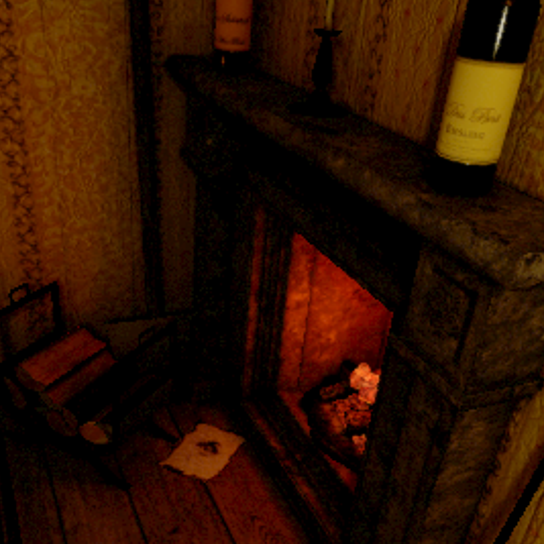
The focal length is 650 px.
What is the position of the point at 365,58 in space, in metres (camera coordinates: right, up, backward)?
(0.22, 0.48, -1.64)

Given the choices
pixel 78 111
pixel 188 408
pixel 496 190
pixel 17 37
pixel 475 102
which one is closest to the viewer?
pixel 475 102

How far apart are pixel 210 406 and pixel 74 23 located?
55.9 inches

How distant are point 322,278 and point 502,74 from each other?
1298 mm

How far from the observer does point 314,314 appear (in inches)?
93.9

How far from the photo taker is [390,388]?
60.6 inches

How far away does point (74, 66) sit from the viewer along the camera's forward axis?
2248 millimetres

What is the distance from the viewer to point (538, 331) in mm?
1137

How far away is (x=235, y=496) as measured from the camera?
6.93 ft

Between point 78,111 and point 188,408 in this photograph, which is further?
point 188,408

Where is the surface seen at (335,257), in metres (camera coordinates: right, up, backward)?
(0.16, 0.02, -1.72)

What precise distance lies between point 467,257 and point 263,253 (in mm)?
1280

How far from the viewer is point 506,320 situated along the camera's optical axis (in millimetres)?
1090

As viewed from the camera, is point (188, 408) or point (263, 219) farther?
point (188, 408)

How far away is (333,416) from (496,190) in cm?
127

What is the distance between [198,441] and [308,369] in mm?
501

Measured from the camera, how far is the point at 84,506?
2.01 m

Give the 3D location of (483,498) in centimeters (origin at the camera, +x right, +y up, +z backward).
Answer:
(45, -49, -134)

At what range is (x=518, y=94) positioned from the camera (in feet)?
3.99

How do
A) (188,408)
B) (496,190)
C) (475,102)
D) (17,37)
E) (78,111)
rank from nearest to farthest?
1. (475,102)
2. (496,190)
3. (17,37)
4. (78,111)
5. (188,408)

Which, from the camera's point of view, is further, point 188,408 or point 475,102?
point 188,408

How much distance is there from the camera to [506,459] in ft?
4.20

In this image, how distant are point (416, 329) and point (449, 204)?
0.25m
